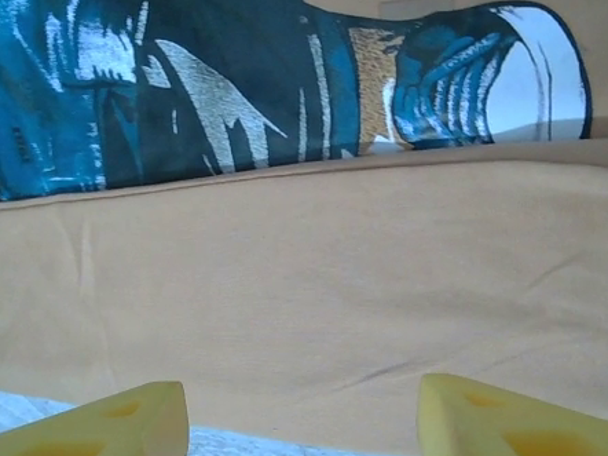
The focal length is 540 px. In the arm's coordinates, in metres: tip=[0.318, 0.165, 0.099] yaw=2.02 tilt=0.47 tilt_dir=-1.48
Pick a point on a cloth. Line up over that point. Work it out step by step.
Cloth: pixel (559, 273)
Where the gripper would land: (418, 241)
Error right in the picture ≈ 0.040 m
Error up in the picture ≈ -0.005 m
Picture right, in the arm's axes = (cos(yaw), sin(yaw)) = (cos(2.02), sin(2.02)) = (-0.434, 0.901)
Picture up, in the arm's axes = (-sin(yaw), cos(yaw)) = (-0.901, -0.434)
Move = error right × picture right + error up × picture up = 0.040 × (-0.434, 0.901) + (-0.005) × (-0.901, -0.434) = (-0.013, 0.038) m
Target = tip + move = (0.318, 0.165) + (-0.013, 0.038) = (0.305, 0.203) m
Length of the move = √((-0.013)² + 0.038²) = 0.040 m
Lined up before moving (within 0.02 m)? 0.040 ≥ 0.02, so no
